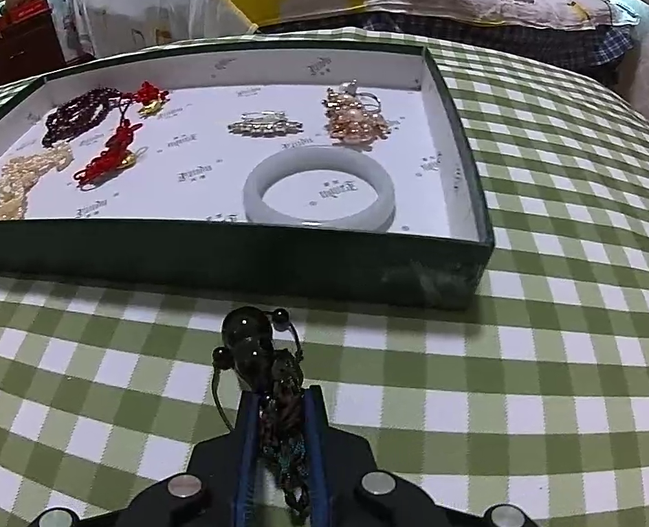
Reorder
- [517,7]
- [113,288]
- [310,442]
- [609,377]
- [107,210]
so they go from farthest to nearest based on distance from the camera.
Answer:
[517,7] > [107,210] > [113,288] > [609,377] > [310,442]

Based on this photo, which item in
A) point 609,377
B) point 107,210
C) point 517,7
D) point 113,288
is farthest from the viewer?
point 517,7

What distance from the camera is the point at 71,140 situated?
0.852 feet

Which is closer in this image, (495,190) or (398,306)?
(398,306)

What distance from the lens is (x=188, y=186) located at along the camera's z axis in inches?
8.20

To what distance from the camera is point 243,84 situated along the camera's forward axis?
11.84 inches

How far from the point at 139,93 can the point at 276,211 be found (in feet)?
0.60

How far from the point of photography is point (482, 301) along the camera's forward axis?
0.517ft

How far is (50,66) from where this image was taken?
1.62 meters

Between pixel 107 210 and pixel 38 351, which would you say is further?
pixel 107 210

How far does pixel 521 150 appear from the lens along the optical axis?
24.2cm

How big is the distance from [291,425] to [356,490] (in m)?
0.04

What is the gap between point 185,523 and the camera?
65 millimetres

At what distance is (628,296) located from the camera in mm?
160

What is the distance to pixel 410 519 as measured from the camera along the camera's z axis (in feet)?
0.21

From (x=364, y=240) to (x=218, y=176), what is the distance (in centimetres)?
11.3

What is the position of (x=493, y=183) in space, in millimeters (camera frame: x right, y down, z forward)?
(93, -44, 214)

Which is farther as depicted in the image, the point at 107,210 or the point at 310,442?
the point at 107,210

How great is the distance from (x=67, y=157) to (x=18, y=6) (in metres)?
2.11

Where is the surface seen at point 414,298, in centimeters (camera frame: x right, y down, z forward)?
(3.3, 1.2, 15.0)

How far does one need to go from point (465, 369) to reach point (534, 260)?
0.232 feet

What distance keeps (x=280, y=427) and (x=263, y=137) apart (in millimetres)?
177

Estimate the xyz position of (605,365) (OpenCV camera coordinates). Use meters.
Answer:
(0.112, 0.037, 0.136)
